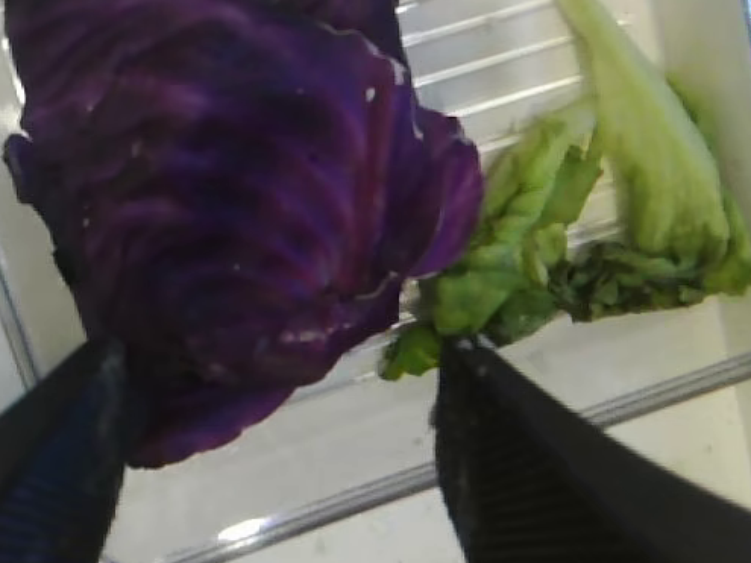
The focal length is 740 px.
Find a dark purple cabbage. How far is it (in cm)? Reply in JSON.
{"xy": [234, 167], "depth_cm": 16.3}
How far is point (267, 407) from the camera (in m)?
0.197
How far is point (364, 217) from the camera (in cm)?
17.1
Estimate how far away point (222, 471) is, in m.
0.209
